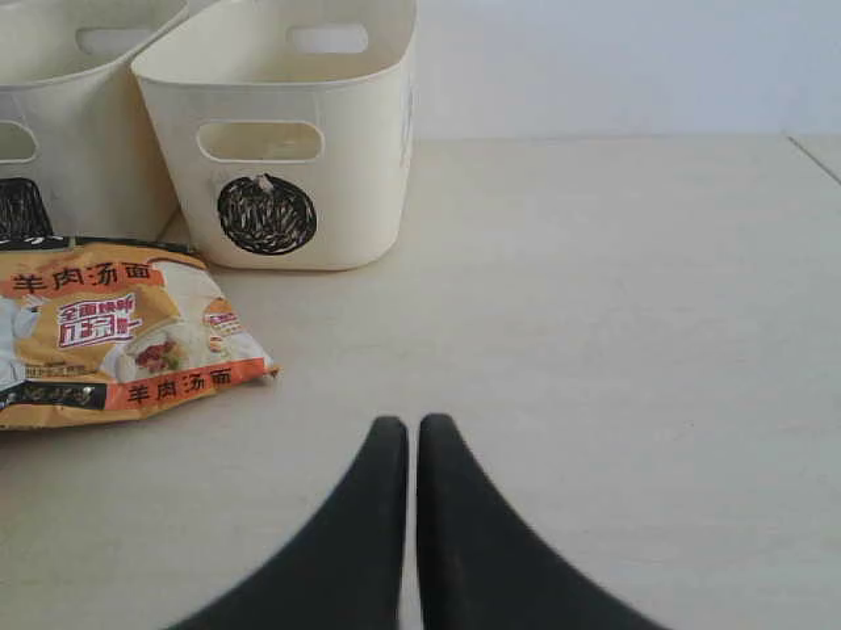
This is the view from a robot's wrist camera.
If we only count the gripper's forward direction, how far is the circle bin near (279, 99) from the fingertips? 12.0 in.
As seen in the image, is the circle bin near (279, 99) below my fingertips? No.
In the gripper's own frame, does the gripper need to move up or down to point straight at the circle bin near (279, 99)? Up.
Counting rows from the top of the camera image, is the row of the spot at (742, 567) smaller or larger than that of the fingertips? Larger.
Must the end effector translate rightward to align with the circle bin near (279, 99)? No.
